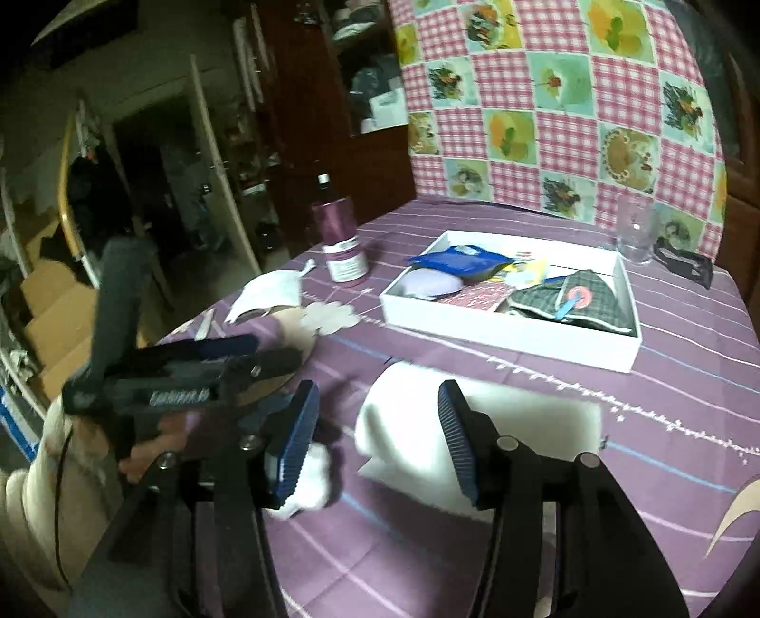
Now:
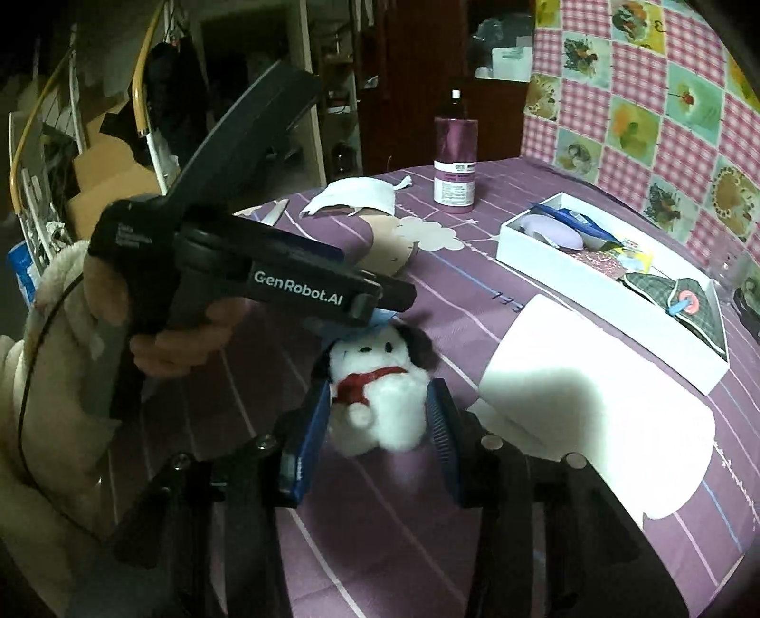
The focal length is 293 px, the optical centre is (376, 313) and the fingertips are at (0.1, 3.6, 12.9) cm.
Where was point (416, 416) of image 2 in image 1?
[322, 481]
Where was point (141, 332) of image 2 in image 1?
[122, 461]
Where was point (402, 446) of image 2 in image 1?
[316, 504]
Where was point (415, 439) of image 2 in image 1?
[325, 498]
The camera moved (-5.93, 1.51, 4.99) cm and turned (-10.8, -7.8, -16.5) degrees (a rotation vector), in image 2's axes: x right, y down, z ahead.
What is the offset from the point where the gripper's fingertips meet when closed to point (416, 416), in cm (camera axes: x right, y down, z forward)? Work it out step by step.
Same point in image 1: (322, 481)
Lens distortion: too large to triangulate
Depth ~ 13.0 cm
Right of the camera ~ 1.9 cm
Down from the camera ~ 4.8 cm
From the fingertips = (right, down, depth) - fingertips = (1.9, 4.8, 13.0) - (0.1, 3.6, 12.9) = (1.8, 1.2, 0.1) cm
Would closing now pinch that exact spot? maybe
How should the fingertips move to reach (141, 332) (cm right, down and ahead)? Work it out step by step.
Same point in image 1: (122, 461)
Lens distortion: too large to triangulate
Depth ~ 11.4 cm
Right of the camera ~ -12.1 cm
Down from the camera ~ 1.0 cm
From the fingertips = (right, down, depth) - fingertips = (-12.1, 1.0, 11.4) - (0.1, 3.6, 12.9) = (-12.2, -2.6, -1.5) cm
Would closing now pinch that exact spot? no
